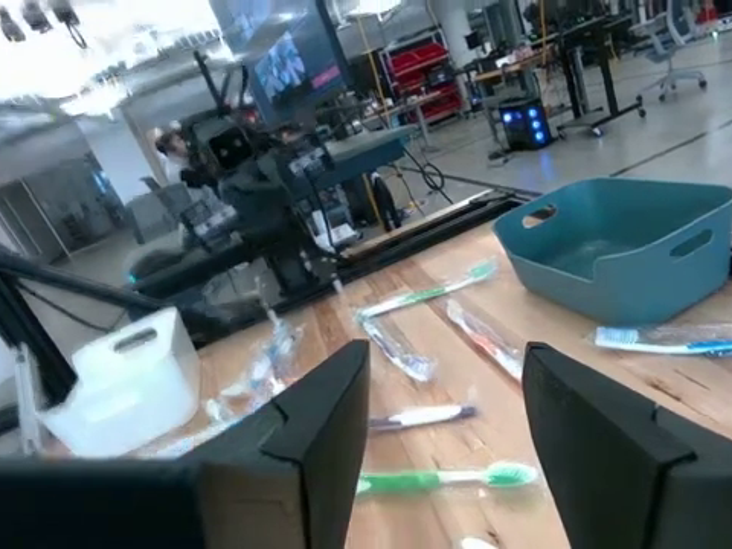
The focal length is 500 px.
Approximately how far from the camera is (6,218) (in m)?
4.41

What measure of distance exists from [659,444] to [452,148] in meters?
5.44

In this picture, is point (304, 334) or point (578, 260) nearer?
point (578, 260)

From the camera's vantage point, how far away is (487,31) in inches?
181.65

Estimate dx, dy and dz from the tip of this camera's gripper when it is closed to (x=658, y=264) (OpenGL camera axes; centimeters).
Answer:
(19.7, 2.7, -24.0)

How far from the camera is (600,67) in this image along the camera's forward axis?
4633 millimetres

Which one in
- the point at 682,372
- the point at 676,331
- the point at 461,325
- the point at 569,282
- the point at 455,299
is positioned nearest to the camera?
the point at 682,372

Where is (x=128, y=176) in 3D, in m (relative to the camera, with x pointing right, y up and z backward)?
(-2.153, 0.898, -4.653)

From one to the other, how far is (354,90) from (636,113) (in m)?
4.31

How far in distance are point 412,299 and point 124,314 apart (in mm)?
432

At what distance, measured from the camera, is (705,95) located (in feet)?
13.23

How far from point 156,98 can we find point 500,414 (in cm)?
500.8

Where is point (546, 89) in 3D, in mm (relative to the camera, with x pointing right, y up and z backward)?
(1814, 1857, -4821)

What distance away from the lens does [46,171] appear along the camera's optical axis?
4454 millimetres

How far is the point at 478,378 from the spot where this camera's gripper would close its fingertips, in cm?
32.9

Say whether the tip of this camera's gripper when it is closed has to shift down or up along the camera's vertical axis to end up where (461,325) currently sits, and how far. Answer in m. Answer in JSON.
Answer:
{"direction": "down", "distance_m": 0.034}

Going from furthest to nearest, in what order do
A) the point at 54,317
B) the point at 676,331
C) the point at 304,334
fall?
the point at 54,317
the point at 304,334
the point at 676,331

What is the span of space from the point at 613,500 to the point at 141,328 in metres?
0.71

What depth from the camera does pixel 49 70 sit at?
4364mm

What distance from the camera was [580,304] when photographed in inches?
16.68

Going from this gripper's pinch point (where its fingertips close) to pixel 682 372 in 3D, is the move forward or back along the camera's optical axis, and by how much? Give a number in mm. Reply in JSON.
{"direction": "forward", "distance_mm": 224}

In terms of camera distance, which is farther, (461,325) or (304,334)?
(304,334)

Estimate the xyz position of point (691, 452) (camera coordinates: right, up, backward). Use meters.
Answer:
(0.040, -0.022, -0.057)

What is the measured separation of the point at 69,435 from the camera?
540 millimetres

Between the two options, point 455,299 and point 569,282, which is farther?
point 455,299

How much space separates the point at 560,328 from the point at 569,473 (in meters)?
0.39

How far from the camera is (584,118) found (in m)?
4.70
